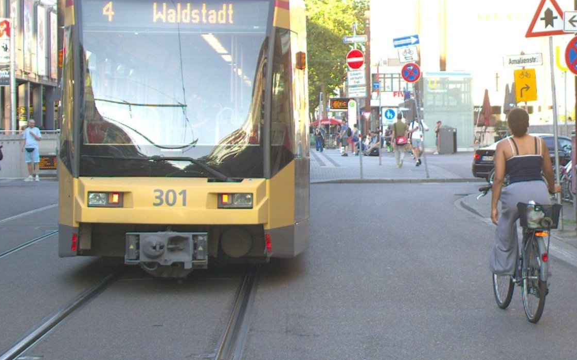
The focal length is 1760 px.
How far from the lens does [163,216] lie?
16.0 m

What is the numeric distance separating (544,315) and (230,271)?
5.33 meters

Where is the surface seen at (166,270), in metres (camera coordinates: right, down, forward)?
(-1.16, 0.85, 16.78)

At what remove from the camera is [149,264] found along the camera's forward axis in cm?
1584

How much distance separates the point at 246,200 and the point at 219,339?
323 cm

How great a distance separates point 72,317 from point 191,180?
2105 mm

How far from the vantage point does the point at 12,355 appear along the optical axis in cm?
1224

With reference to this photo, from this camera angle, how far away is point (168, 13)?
658 inches

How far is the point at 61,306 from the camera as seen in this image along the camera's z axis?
15588mm

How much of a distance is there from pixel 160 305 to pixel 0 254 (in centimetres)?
690

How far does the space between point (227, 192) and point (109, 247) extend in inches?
67.2

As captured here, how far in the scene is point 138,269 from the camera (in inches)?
620

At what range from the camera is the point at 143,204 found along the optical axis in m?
16.0

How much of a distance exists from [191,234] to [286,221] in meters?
0.92

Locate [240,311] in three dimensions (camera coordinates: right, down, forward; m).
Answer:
(-0.41, 1.12, 15.09)

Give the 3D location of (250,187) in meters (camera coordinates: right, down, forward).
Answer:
(-0.35, 0.07, 16.15)

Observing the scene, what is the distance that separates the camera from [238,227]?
630 inches

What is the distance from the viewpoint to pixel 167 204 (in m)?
16.0
